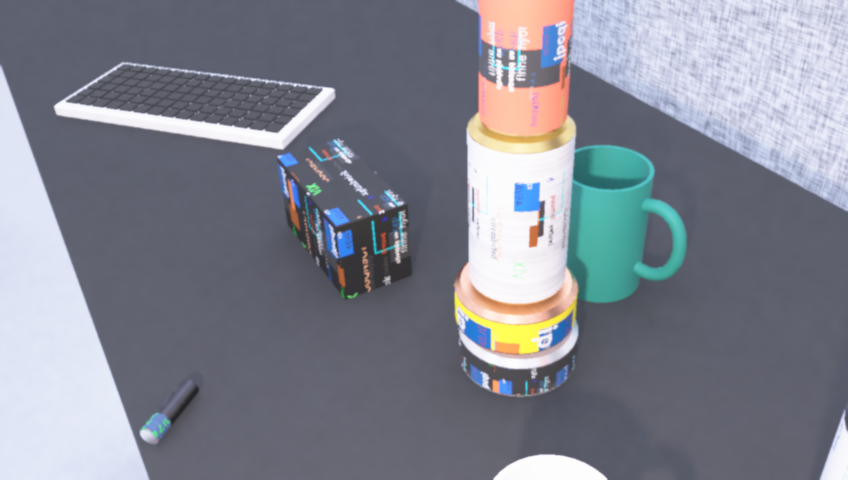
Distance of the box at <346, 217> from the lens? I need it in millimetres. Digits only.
648
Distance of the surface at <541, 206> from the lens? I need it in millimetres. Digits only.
509
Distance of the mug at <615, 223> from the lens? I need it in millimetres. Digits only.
621
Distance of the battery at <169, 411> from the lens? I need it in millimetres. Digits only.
569
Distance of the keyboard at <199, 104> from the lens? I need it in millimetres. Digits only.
954
